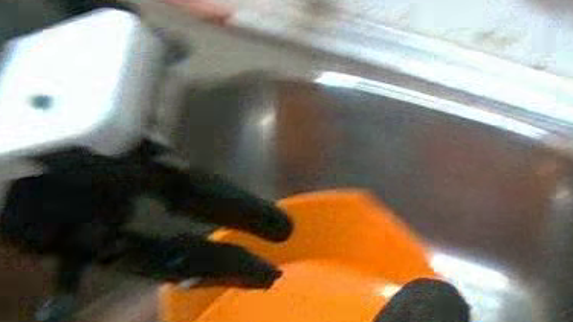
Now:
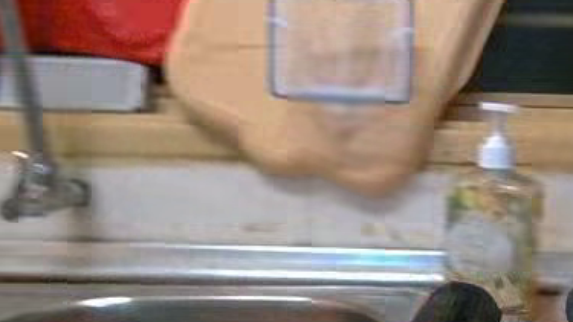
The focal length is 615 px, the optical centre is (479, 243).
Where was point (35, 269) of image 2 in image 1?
[271, 26]
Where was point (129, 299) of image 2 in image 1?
[354, 81]
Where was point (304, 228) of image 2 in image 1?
[541, 50]
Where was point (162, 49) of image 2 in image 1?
out of view
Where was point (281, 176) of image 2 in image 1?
out of view
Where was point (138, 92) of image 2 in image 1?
out of view
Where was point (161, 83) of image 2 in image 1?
out of view
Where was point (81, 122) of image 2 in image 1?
out of view
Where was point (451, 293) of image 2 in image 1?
on the gripper
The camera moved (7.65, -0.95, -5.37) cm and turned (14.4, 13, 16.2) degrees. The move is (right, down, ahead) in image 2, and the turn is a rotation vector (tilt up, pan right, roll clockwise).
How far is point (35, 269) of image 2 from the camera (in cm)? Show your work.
In image 1: (271, 26)
Lens distortion: small
Without the rotation = (271, 26) rotated by (-14.4, -13, -16.2) degrees = (78, 263)
Disparity in x = 78 - 35 = 43 px
Pixels from centre = 78 - 479 = -401 px
Depth = (focal length × move right - pixels from centre × move ahead) / disparity = (615 × 7.65 - (-401) × (-5.37)) / 43 = (4704.75 - 2153.37) / 43 = 2551.38 / 43 = 59.3 cm
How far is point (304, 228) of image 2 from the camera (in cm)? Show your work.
In image 1: (541, 50)
Lens distortion: small
Without the rotation = (541, 50) rotated by (-14.4, -13, -16.2) degrees = (369, 218)
Disparity in x = 369 - 304 = 65 px
Pixels from centre = 369 - 479 = -110 px
Depth = (focal length × move right - pixels from centre × move ahead) / disparity = (615 × 7.65 - (-110) × (-5.37)) / 65 = (4704.75 - 590.7) / 65 = 4114.05 / 65 = 63.3 cm
